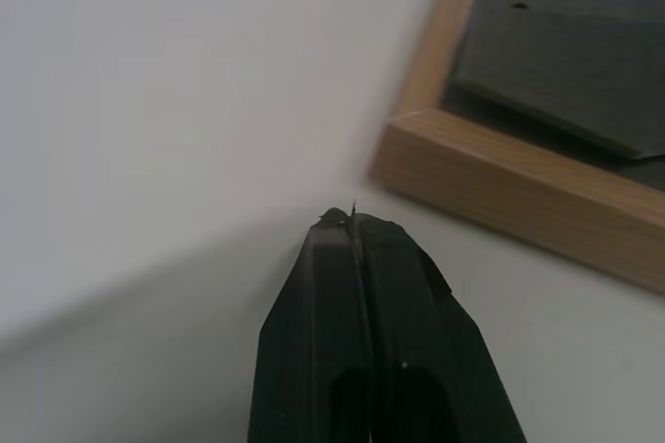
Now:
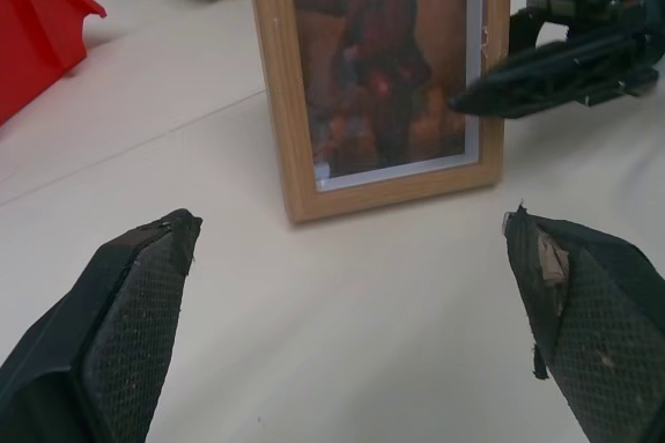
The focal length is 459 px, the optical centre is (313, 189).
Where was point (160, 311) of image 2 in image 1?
on the gripper
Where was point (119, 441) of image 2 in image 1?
on the gripper
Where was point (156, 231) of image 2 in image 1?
on the gripper
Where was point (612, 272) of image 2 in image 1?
on the gripper
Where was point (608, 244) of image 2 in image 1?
on the gripper
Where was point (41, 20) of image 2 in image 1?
out of view
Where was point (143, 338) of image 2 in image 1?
on the gripper
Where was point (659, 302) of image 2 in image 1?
on the gripper
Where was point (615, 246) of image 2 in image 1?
on the gripper
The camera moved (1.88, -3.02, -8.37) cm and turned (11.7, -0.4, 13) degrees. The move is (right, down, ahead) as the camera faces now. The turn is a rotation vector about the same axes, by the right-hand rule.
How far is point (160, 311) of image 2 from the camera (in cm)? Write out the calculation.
In image 1: it moves with the camera, so can't triangulate
Depth by eye ≈ 8.3 cm
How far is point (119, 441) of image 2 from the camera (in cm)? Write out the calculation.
In image 1: it moves with the camera, so can't triangulate
Depth by eye ≈ 6.5 cm
